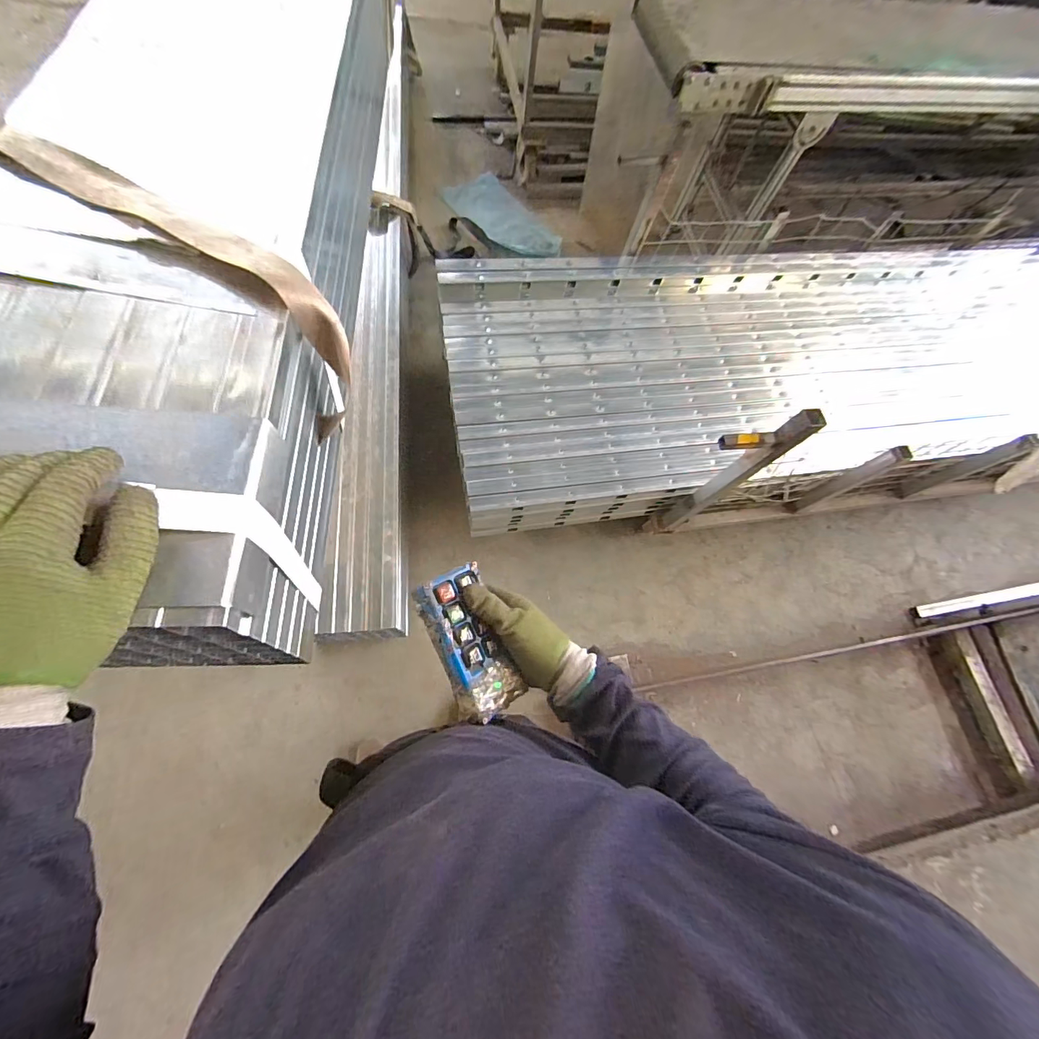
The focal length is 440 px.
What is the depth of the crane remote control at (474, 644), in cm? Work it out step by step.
Edge pixels: (440, 576), (498, 715)
Real size parallel to the image plane ≈ 16.7 cm
Size in pixels = sqrt((498 - 440)^2 + (715 - 576)^2) = 151 px
Depth = focal length * real size / size in pixels = 440 * 16.7 / 151 = 48.7 cm
